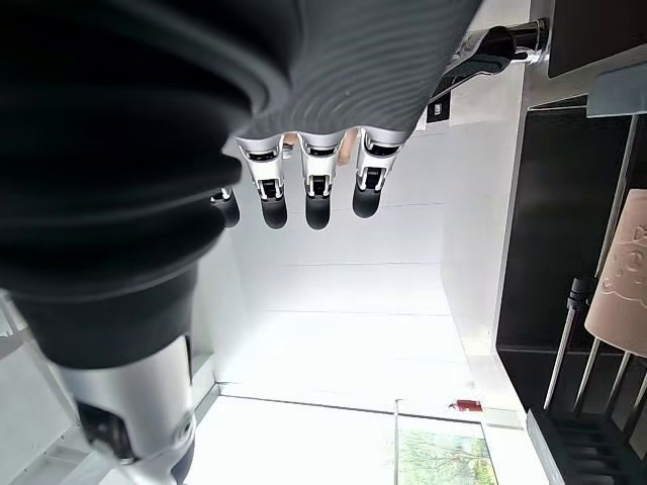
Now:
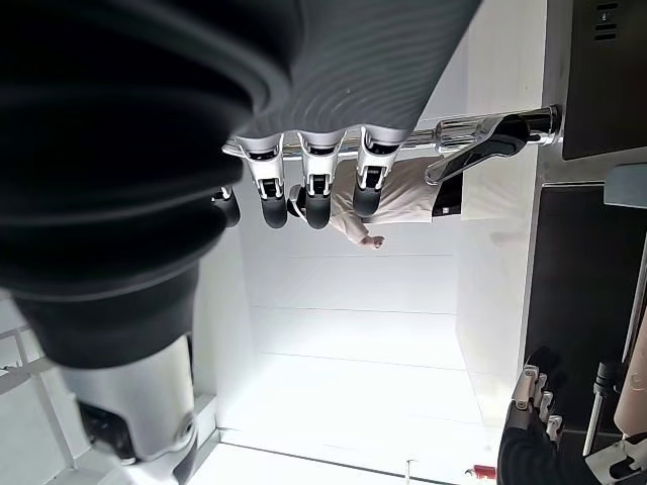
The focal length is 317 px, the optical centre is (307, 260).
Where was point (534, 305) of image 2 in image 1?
[514, 238]
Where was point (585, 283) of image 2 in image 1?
[566, 212]
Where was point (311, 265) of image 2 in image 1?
[299, 221]
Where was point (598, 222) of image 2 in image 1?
[582, 148]
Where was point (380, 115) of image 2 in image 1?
on the gripper
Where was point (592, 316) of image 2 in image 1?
[571, 245]
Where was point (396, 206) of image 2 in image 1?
hidden
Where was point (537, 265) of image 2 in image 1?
[519, 197]
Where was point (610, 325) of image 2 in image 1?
[588, 253]
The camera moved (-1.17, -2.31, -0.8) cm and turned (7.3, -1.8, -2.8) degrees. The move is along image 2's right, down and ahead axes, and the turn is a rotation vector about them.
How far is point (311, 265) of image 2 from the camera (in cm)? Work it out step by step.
In image 1: (299, 221)
Lens distortion: small
With the camera's turn undone = (299, 221) rotated by (-7.3, 1.8, 2.8) degrees = (310, 261)
Parallax in y = 261 − 265 = -4 px, too small to triangulate
Depth by eye ≈ 265.3 cm
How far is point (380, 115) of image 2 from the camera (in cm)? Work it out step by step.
In image 1: it moves with the camera, so can't triangulate
Depth by eye ≈ 8.7 cm
